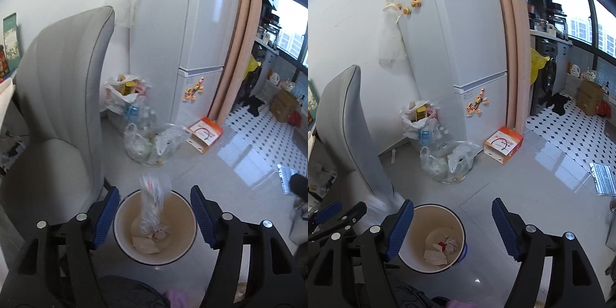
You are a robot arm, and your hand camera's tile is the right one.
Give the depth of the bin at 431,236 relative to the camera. About 23.5 in.
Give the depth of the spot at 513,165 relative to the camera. About 41.8 in.
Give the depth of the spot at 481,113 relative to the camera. About 36.1 in.
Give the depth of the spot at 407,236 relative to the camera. About 18.4 in.
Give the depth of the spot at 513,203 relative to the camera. About 33.7 in.
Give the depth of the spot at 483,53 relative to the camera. About 26.5 in.
